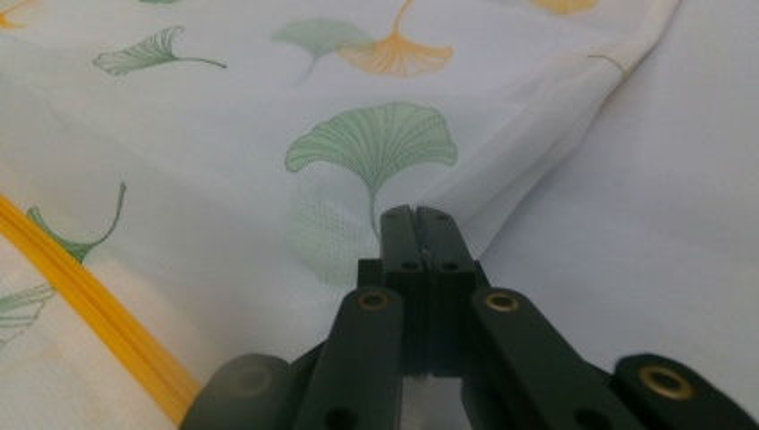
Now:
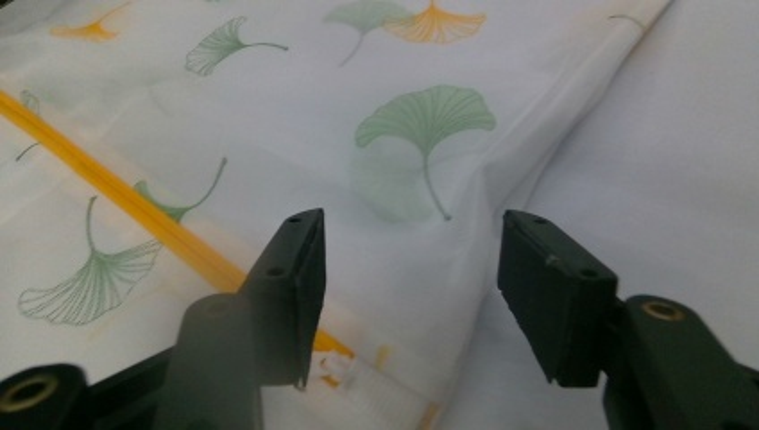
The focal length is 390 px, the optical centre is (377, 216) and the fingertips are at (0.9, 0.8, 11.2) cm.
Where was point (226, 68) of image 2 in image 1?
[147, 80]
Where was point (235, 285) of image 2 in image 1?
[137, 352]
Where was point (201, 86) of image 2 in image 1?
[112, 96]
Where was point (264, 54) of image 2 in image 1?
[197, 70]
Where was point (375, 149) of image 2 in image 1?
[309, 179]
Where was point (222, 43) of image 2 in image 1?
[151, 54]
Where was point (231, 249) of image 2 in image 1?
[139, 302]
